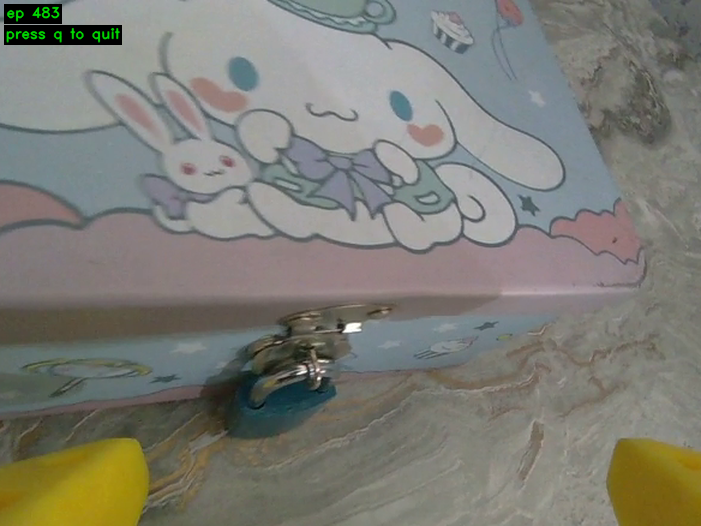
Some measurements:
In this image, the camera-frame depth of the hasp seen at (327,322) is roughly 3 inches.
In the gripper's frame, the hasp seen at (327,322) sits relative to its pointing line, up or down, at 1 inch up.
